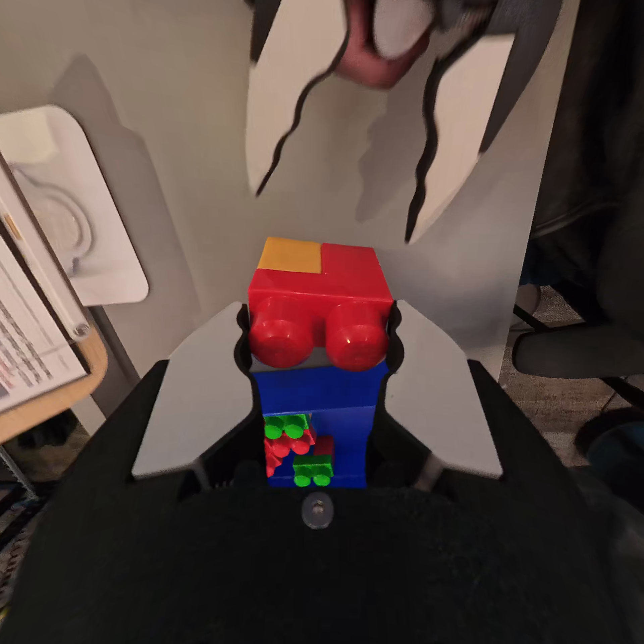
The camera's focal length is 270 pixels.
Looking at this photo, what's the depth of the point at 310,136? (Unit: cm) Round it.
Roughly 28 cm.
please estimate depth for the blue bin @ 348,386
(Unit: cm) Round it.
About 35 cm from the camera.
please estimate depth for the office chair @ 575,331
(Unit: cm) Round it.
That's 37 cm.
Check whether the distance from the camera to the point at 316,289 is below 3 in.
no
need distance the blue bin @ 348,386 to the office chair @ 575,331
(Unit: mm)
Around 316 mm, point to point.
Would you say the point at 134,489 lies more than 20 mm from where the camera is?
yes
